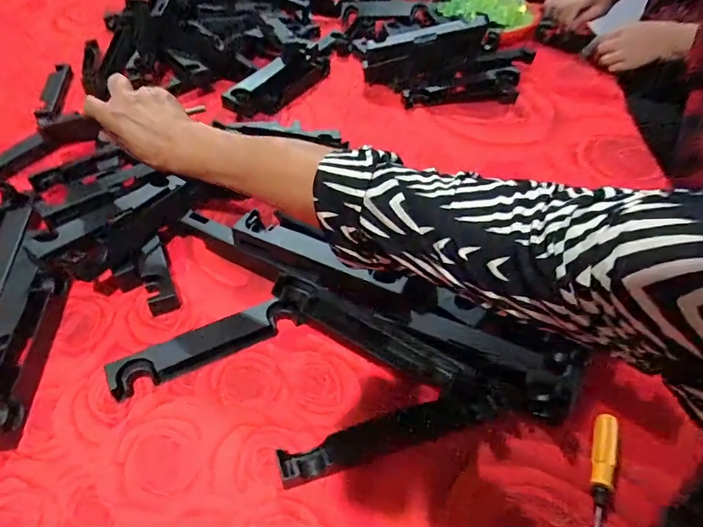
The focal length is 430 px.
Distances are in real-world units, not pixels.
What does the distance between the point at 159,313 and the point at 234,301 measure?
8.0cm

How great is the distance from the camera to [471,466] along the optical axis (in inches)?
14.25

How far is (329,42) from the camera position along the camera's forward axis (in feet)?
3.084

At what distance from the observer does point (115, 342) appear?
405 mm

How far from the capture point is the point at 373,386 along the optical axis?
1.299ft

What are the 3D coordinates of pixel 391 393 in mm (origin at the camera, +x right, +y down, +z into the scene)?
(34, 118, 391)

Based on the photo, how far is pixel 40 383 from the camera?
0.373 metres

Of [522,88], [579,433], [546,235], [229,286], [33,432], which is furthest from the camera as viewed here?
[522,88]

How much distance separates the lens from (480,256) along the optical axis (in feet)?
0.876

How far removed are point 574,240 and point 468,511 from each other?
0.738 feet

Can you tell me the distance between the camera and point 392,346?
408 millimetres

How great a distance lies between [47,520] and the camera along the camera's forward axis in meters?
0.284

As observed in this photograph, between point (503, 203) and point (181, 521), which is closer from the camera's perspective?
point (503, 203)

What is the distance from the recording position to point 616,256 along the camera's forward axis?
22.7 cm

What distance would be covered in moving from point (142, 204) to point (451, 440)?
0.423 metres

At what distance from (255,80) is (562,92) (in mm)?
556

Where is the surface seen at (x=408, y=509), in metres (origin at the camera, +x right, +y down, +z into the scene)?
(0.043, 0.190, 0.330)

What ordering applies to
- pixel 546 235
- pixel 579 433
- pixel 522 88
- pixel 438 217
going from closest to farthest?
pixel 546 235, pixel 438 217, pixel 579 433, pixel 522 88

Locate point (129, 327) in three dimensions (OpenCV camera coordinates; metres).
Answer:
(-0.231, 0.066, 0.420)

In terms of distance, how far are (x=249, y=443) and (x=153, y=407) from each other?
0.314 ft

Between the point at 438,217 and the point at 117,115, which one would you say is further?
the point at 117,115

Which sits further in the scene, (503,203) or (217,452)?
(217,452)

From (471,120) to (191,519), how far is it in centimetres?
71.8
